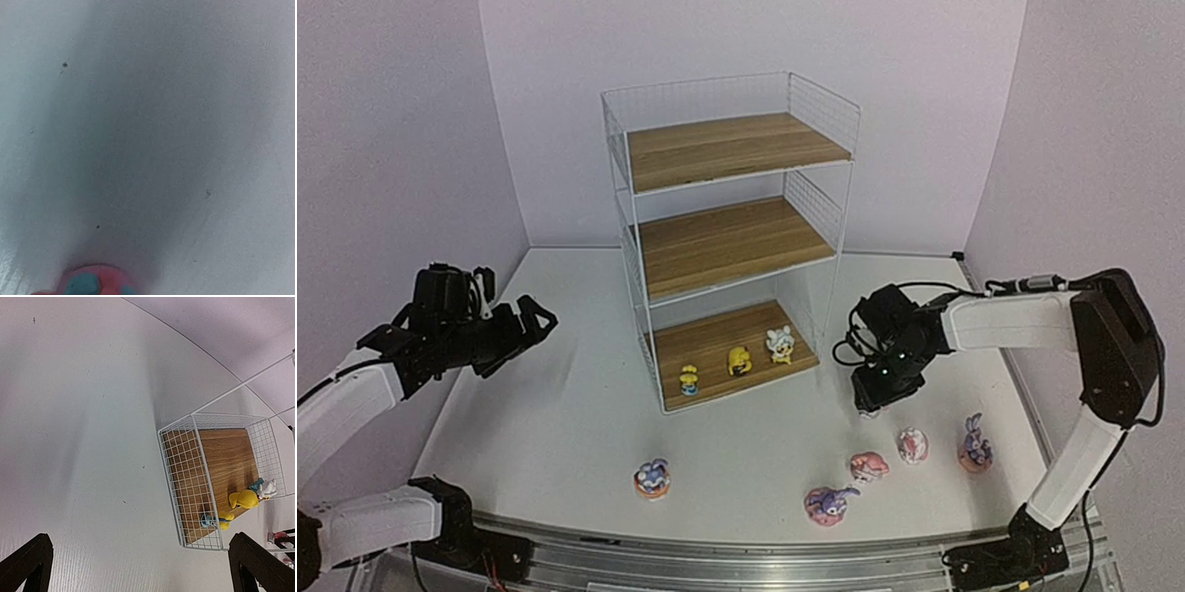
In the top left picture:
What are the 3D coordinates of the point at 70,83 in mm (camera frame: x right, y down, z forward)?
(-26, -22, 108)

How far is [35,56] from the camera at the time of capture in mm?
105

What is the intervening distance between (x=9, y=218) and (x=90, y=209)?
1.15 inches

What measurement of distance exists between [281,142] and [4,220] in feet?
0.354

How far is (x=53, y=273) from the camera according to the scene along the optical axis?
11.2 centimetres

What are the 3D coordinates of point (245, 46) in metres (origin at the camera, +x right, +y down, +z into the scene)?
(0.037, -0.038, 0.118)

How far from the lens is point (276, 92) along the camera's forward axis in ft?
0.399

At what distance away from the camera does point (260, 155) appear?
0.122 metres

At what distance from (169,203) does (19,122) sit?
5.9 centimetres

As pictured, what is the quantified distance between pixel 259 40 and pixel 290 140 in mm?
40

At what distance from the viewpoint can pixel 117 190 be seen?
0.114 meters

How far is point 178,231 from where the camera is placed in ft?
0.390

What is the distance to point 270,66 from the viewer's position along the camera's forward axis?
0.120 meters

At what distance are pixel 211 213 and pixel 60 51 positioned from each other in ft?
0.258

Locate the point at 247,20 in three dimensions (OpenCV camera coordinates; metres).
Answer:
(0.039, -0.048, 0.117)

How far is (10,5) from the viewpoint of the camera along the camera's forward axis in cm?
10.2

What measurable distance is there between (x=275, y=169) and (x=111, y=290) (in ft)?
0.250

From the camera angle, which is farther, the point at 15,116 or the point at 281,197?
the point at 281,197

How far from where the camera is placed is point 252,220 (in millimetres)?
124
